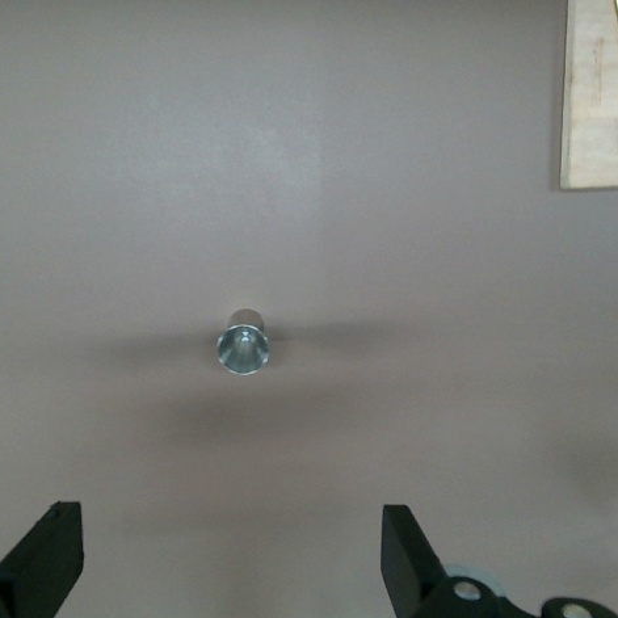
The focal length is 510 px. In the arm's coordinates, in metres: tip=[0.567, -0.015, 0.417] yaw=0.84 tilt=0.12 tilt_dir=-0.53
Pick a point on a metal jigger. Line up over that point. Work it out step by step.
Metal jigger: pixel (243, 344)
Going straight down, the gripper lands at: (249, 300)
Offset right in the picture ≈ -0.006 m
Offset up in the picture ≈ -0.025 m
Picture right, in the arm's axes = (cos(yaw), sin(yaw)) = (cos(0.84), sin(0.84)) = (0.667, 0.745)
Picture up, in the arm's axes = (-sin(yaw), cos(yaw)) = (-0.745, 0.667)
Move = offset right * picture right + offset up * picture up = -0.006 * (0.667, 0.745) + (-0.025) * (-0.745, 0.667) = (0.015, -0.021) m
Goal = tip + move = (0.567, -0.015) + (0.015, -0.021) = (0.582, -0.036) m
Length of the move = sqrt(0.015^2 + (-0.021)^2) = 0.026 m
Lined up to begin with (within 0.02 m)? 0.026 >= 0.02, so no
